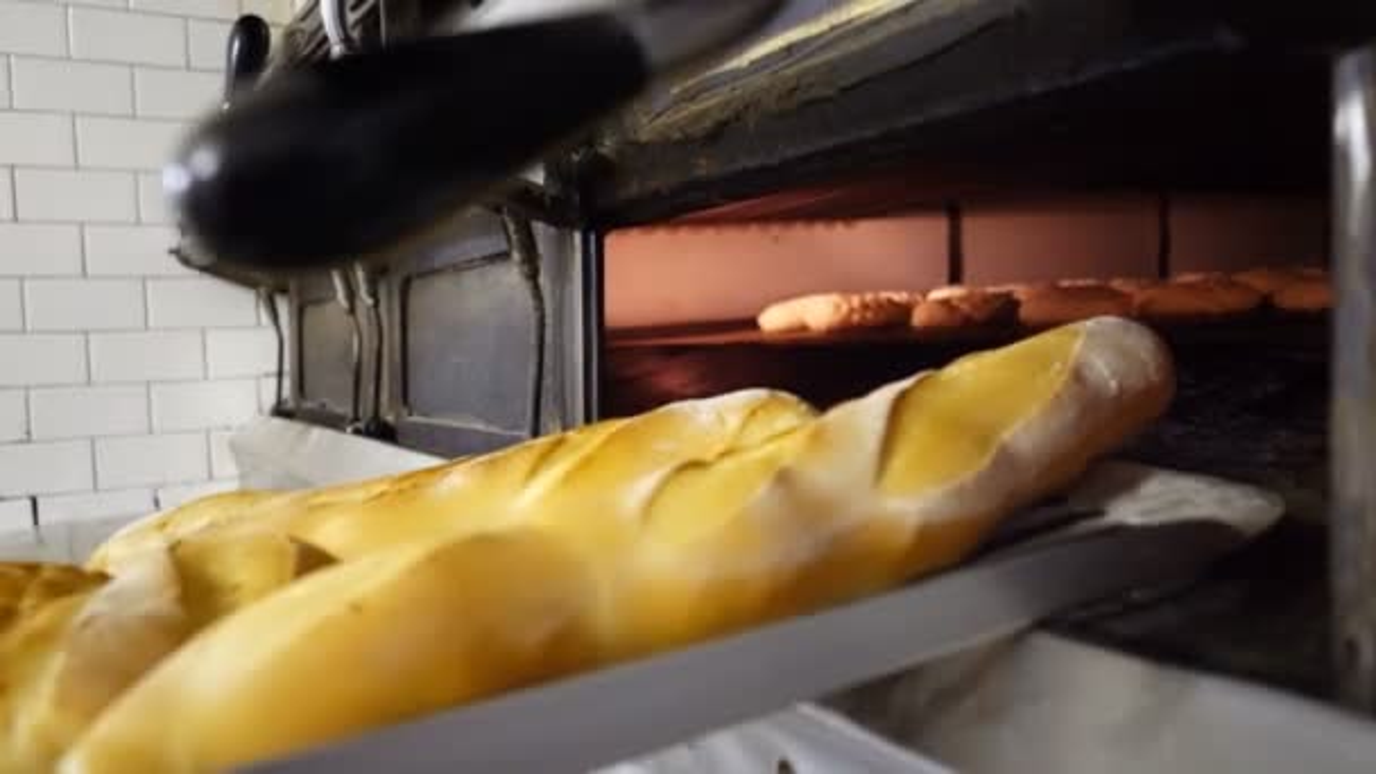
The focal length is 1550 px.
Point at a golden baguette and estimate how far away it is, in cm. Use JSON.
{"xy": [489, 485], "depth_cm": 73.5}
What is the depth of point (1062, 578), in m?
0.622
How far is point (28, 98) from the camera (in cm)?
192.3
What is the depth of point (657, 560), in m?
0.619
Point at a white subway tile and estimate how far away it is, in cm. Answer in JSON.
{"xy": [75, 195], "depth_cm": 196.2}
